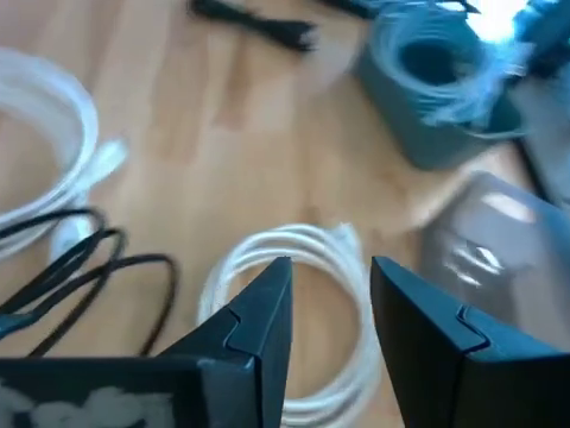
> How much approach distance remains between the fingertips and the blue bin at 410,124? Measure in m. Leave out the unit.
0.33
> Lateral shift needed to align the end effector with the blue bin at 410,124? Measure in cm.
right 10
